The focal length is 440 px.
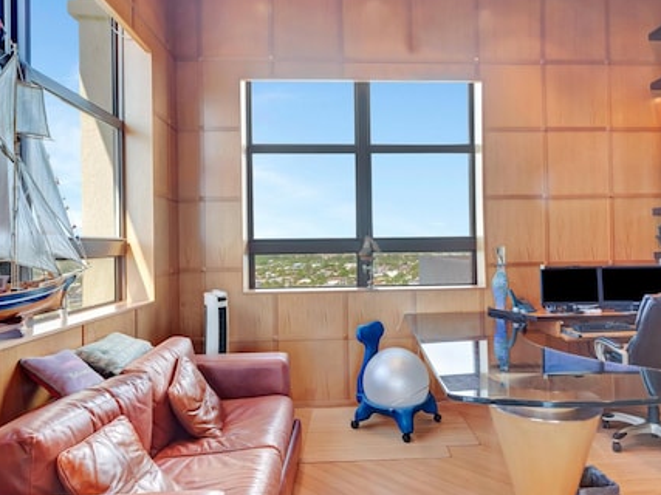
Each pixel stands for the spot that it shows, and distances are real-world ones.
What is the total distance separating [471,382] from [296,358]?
2408mm

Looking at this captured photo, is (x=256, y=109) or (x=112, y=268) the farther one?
(x=256, y=109)

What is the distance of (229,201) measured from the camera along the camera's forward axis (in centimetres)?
399

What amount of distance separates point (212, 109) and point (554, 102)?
10.2ft

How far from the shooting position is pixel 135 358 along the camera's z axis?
2.60 metres

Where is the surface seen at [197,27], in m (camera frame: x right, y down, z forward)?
(-1.16, -1.95, 3.99)

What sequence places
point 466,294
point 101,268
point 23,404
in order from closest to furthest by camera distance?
point 23,404, point 101,268, point 466,294

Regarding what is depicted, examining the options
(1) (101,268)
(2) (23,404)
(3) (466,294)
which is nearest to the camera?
(2) (23,404)

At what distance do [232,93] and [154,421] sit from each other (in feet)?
9.19

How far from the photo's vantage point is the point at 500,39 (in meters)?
3.90

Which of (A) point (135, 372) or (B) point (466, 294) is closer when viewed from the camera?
(A) point (135, 372)

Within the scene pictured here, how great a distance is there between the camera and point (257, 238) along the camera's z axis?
4.17 m

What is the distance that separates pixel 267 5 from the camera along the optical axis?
395cm

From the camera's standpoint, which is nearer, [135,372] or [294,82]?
[135,372]

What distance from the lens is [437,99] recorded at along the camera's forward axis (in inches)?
163

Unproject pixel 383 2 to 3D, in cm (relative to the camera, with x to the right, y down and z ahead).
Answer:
(49, -221, 392)

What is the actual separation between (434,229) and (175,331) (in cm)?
251

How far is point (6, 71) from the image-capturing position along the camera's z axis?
1906 mm

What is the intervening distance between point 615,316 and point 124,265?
3.78 m

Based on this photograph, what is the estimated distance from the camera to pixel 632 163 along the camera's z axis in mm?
3866

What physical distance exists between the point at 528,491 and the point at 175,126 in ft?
12.2

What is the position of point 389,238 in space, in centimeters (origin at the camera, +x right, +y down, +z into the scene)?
(57, -8, 415)

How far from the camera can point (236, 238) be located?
398cm
